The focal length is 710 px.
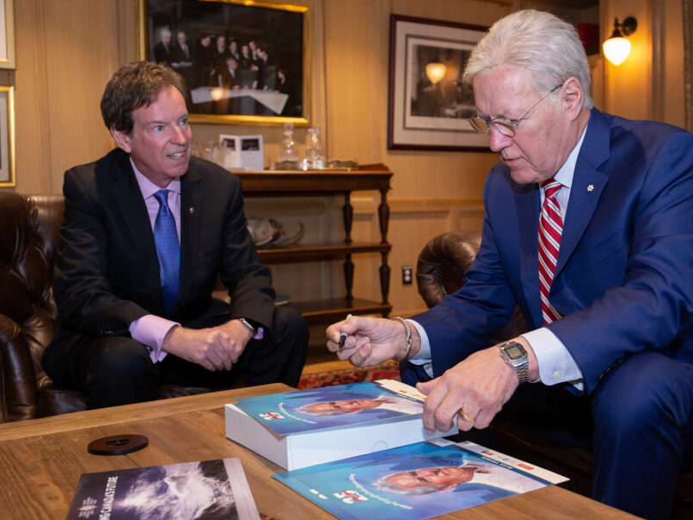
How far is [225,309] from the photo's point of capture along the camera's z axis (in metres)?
2.51

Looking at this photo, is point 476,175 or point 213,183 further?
point 476,175

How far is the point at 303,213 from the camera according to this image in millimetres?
5176

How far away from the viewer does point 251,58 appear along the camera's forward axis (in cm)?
487

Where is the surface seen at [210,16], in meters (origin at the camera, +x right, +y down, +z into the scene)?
(-0.89, -1.61, 4.73)

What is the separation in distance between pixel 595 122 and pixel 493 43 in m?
0.29

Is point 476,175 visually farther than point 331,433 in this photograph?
Yes

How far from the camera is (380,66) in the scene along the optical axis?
18.1 ft

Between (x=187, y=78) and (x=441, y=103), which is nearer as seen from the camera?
(x=187, y=78)

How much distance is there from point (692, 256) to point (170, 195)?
1.71 meters

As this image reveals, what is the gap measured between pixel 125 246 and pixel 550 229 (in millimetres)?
1393

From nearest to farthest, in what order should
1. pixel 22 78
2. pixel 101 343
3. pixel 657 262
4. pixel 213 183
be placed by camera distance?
1. pixel 657 262
2. pixel 101 343
3. pixel 213 183
4. pixel 22 78

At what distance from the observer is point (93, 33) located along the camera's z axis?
450cm

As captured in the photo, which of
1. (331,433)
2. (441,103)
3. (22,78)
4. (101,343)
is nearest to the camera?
(331,433)

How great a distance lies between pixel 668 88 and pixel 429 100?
179cm

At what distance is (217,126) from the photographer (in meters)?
4.82

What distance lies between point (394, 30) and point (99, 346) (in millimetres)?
4118

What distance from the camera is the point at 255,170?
4406mm

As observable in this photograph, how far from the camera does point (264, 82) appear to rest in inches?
194

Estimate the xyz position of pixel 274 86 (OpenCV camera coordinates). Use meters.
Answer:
(-0.50, -1.21, 4.97)

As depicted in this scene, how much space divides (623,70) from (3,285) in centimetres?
477

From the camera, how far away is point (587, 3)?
21.0ft

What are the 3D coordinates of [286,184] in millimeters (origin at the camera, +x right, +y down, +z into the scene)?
(-365, -462, 4354)
